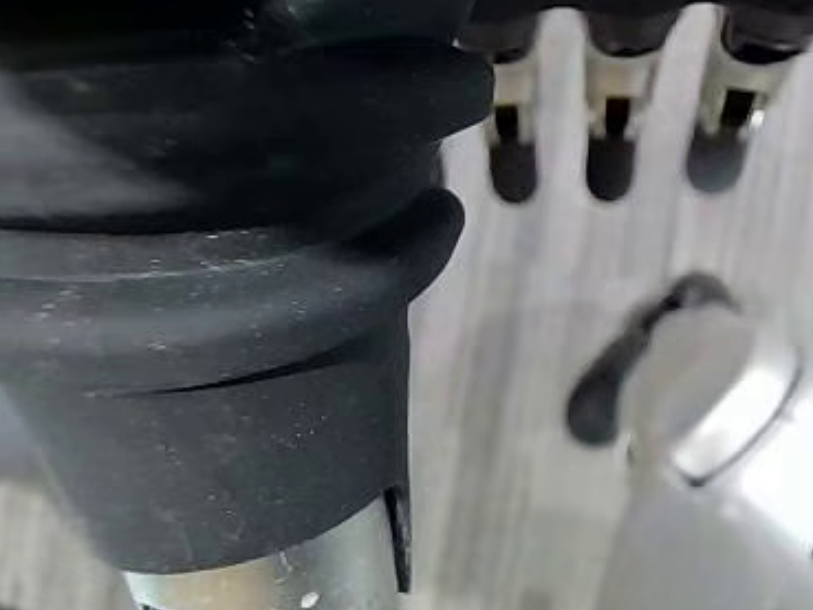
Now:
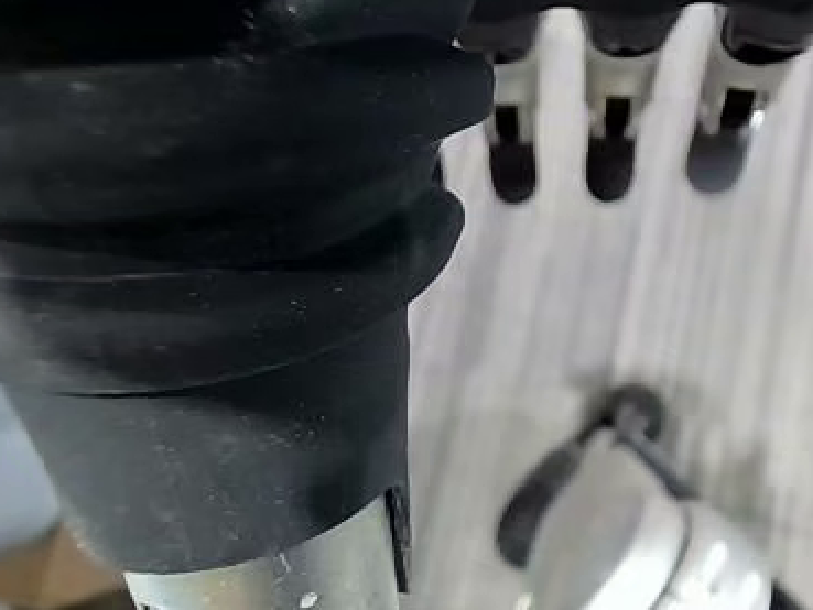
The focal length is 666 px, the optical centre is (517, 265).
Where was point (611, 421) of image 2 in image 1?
[678, 304]
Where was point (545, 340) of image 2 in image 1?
[603, 230]
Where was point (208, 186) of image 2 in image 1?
on the gripper
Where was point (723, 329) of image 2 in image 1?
[787, 208]
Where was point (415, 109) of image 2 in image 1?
on the gripper
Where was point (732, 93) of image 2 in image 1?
on the gripper
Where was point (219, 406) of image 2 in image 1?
on the gripper
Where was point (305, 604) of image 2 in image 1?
on the gripper
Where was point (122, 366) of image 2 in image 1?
on the gripper
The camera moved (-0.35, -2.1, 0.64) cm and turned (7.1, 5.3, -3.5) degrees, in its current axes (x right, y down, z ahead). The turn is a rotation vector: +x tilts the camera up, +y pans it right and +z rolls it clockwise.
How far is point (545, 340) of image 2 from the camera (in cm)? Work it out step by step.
In image 1: (603, 230)
Lens distortion: small
Corrected for the turn = (603, 230) rotated by (-7.1, -5.3, 3.5) degrees = (540, 316)
Shift in y = 316 - 340 = -24 px
Pixels from centre = 316 - 265 = 51 px
Depth = (focal length * move down - pixels from centre * move ahead) / shift = (666 * (-2.1) - 51 * 0.64) / (-24) = (-1398.6 - 32.64) / (-24) = -1431.24 / (-24) = 59.6 cm
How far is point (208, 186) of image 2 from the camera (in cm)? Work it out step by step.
In image 1: it moves with the camera, so can't triangulate
Depth by eye ~ 5.5 cm
